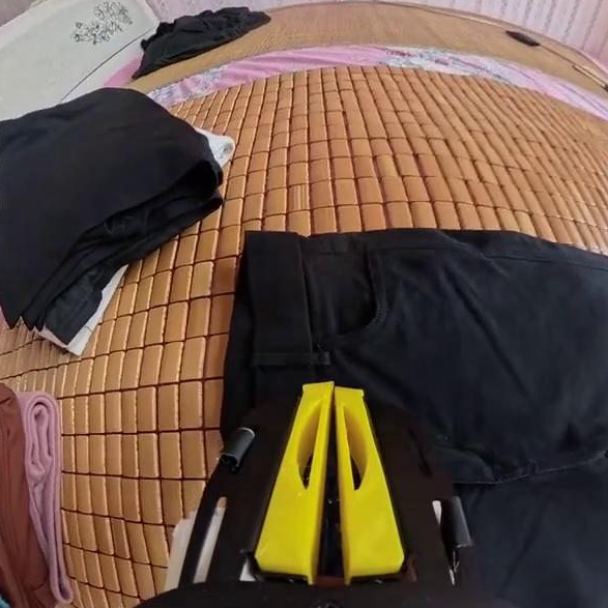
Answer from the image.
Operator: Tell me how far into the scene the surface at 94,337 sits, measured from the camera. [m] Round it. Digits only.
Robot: 0.27
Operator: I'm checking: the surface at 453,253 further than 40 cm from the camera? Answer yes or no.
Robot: No
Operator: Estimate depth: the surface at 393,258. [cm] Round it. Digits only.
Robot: 23
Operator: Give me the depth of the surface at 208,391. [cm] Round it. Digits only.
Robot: 22
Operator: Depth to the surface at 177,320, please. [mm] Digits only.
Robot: 256
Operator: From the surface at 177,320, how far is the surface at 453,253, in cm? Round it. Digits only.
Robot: 25
